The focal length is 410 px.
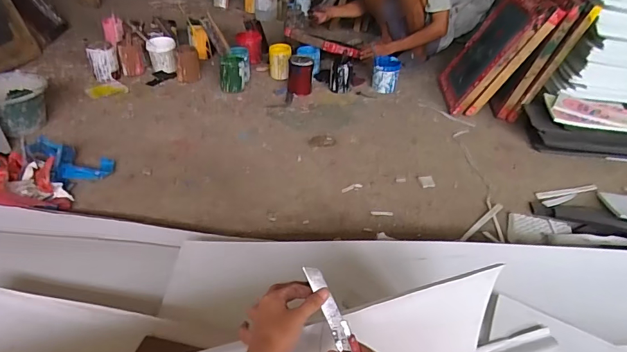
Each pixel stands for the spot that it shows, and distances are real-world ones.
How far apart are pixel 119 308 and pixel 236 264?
0.750 feet

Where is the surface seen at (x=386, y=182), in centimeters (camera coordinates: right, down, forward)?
(22.7, 1.9, 128.3)

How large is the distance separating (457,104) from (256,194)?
899 millimetres

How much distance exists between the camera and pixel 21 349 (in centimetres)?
67.5

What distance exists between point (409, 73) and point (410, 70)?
0.017 meters

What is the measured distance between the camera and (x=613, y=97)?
1.442 m

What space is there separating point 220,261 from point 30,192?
635 mm

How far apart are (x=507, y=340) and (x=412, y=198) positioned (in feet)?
1.777

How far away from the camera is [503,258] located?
0.951 metres

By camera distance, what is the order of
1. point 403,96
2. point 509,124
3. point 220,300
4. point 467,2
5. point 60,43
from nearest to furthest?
point 220,300
point 509,124
point 403,96
point 60,43
point 467,2

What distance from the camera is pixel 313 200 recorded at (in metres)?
1.199

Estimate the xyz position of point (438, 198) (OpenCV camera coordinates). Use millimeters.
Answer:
(367, 67, 1207)

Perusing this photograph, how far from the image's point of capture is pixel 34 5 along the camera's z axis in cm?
206.1

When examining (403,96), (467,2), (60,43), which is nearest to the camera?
(403,96)

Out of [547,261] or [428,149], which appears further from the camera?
[428,149]

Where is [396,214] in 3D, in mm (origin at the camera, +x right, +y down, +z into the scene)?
(233, 110, 1161)

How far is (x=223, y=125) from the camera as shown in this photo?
1.499 metres

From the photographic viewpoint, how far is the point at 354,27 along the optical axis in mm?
2409

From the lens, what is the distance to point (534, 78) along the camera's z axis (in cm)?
149.8

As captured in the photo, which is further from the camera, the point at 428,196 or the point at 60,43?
the point at 60,43

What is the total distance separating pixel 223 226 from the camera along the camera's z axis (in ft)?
3.611

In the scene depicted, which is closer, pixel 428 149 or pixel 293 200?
pixel 293 200

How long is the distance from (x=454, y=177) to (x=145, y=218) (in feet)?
2.985
